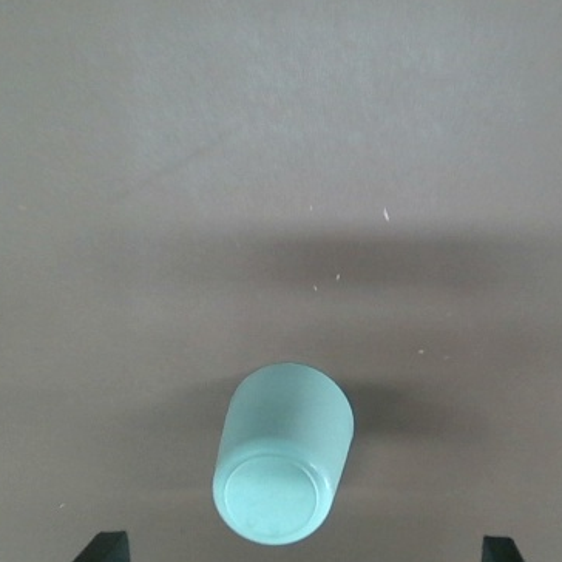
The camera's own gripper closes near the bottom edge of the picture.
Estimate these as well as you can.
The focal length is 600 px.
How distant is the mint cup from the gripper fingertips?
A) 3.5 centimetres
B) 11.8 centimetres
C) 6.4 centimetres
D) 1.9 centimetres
B
